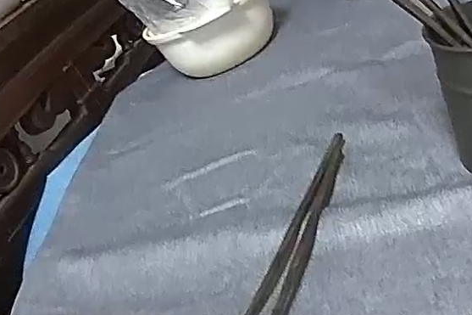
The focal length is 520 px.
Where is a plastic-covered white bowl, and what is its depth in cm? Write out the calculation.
Location: (202, 50)
Opposite edges: (166, 58), (272, 10)
Span in the image = √((272 − 166)² + (58 − 10)²) = 116 px
Actual span ≈ 15.4 cm
Depth = focal length × actual span / span in the image = 520 × 15.4 / 116 = 69.0 cm
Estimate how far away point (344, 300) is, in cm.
30.2
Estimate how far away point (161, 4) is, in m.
0.61
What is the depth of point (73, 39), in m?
0.76
